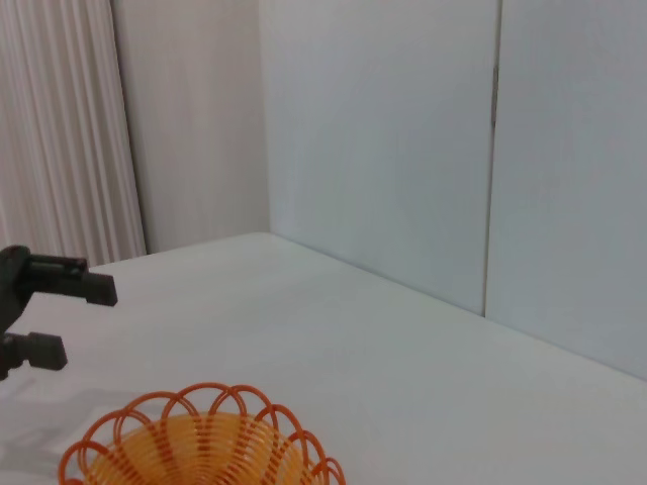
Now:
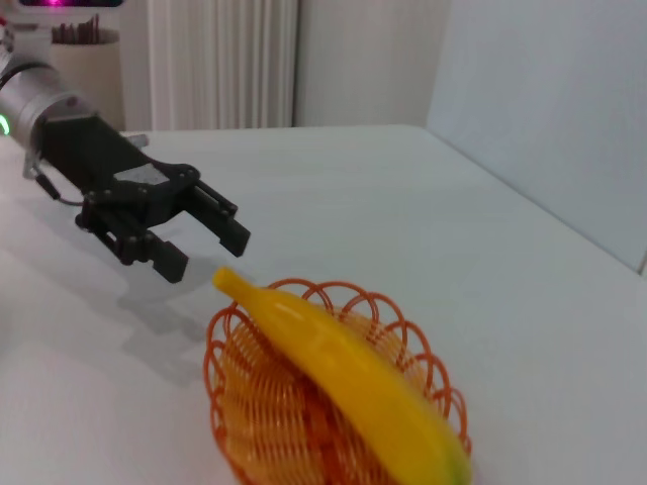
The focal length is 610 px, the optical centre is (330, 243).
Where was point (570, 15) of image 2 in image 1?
[368, 107]
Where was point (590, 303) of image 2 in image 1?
[445, 353]
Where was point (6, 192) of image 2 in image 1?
out of view
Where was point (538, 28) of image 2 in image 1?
[345, 123]
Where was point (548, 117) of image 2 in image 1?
[372, 197]
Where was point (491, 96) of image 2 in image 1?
[321, 189]
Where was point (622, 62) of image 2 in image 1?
[418, 138]
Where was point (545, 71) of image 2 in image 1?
[360, 158]
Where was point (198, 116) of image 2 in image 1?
hidden
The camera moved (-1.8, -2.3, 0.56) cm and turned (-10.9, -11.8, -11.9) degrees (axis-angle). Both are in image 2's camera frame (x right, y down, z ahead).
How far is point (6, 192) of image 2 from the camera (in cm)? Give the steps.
Same point in image 1: out of view, so can't triangulate
Depth by eye ≈ 58.5 cm
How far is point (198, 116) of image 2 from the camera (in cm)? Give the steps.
Same point in image 1: hidden, so can't triangulate
Depth by eye ≈ 220.3 cm
